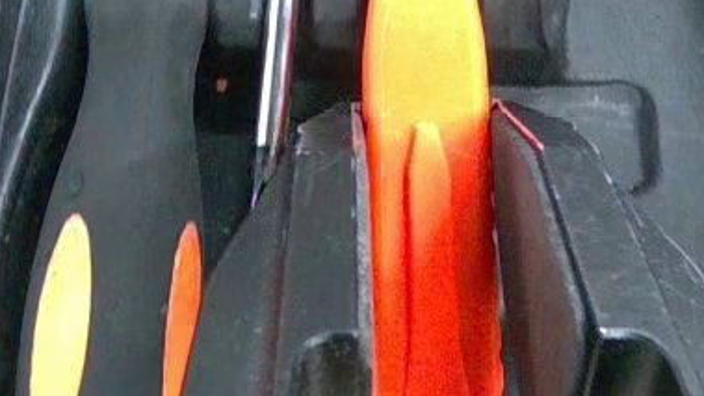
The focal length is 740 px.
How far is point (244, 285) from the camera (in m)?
0.065
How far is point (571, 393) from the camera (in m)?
0.062
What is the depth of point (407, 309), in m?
0.087
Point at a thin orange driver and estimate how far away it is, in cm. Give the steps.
Location: (426, 13)
Edges: (360, 106), (489, 103)
Size in pixels = sqrt((489 - 360)^2 + (106 - 103)^2) = 129 px
Physical size ≈ 1.6 cm
Distance from the camera = focal length * physical size / size in pixels = 740 * 1.6 / 129 = 9.2 cm
